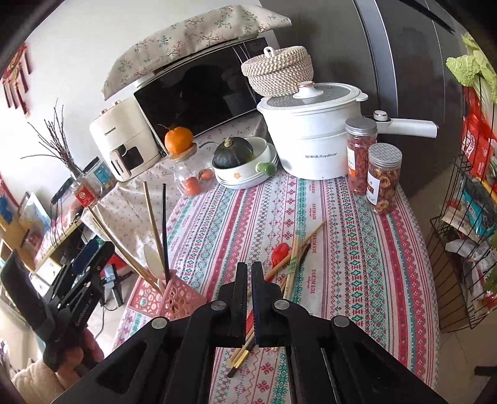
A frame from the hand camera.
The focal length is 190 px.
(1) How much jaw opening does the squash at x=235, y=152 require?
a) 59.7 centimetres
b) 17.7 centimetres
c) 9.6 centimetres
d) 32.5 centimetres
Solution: c
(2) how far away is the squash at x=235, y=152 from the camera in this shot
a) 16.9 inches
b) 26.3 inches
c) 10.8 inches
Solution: a
